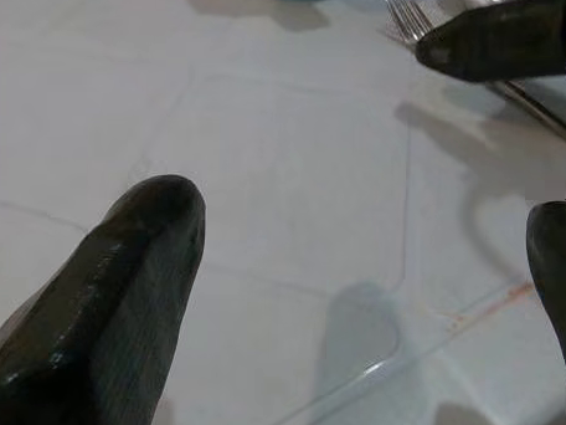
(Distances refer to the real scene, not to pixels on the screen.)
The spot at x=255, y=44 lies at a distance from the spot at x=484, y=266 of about 0.178 m.
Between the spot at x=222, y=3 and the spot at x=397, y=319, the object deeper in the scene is the spot at x=222, y=3.
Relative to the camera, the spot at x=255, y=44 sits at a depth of 0.276 m.
